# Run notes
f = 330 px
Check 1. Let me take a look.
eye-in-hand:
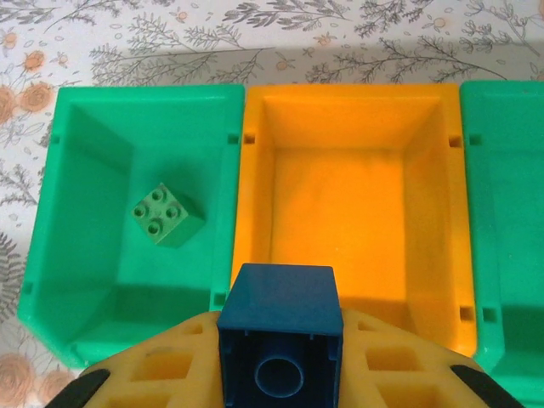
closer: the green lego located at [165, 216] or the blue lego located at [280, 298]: blue lego
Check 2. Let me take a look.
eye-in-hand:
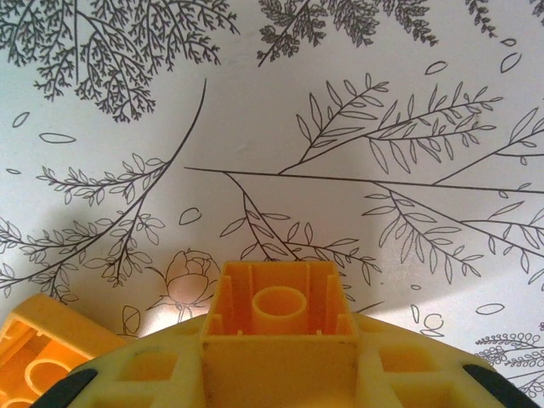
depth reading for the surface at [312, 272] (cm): 9.2
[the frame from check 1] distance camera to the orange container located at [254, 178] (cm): 18.3
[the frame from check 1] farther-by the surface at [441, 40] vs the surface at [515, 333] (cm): 5.0
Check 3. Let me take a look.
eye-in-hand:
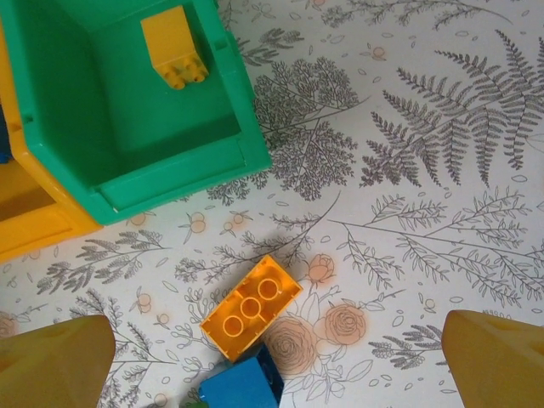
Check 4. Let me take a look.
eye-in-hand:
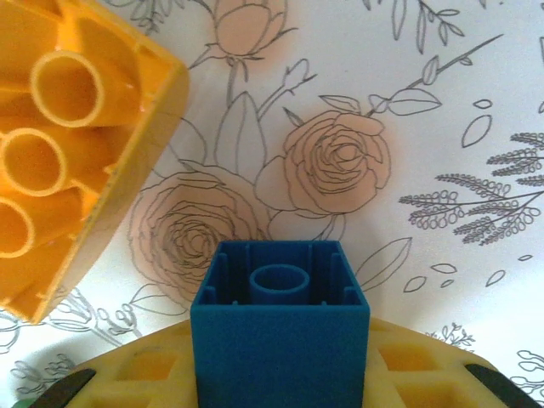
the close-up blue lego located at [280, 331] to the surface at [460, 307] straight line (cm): 6.1
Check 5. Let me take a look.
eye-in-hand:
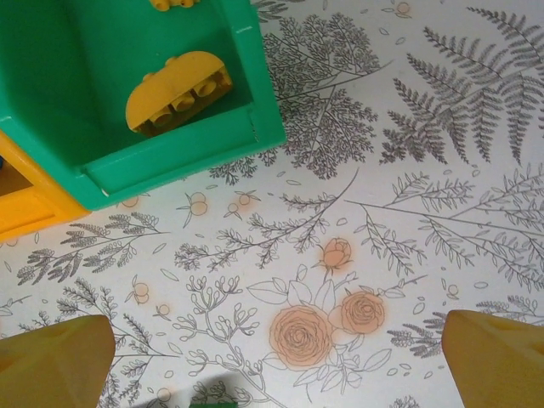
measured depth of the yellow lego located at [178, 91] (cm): 18.4
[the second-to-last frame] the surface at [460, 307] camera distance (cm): 9.2
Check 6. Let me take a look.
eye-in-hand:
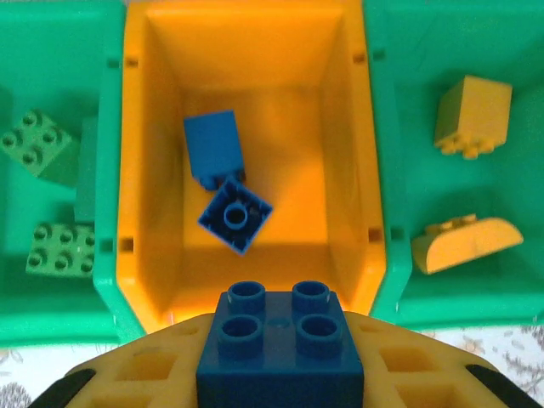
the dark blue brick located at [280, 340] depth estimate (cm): 6.6
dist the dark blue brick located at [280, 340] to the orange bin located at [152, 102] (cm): 14.8
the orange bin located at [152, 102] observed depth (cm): 17.3
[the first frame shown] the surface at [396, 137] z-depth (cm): 23.2
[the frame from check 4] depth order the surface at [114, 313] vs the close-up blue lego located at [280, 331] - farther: surface at [114, 313]
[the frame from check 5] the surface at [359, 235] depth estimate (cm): 20.7
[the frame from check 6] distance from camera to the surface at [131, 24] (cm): 16.3
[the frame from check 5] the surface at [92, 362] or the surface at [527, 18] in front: surface at [92, 362]
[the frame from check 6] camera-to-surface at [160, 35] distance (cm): 17.7
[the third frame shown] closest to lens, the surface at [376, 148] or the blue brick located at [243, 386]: blue brick located at [243, 386]
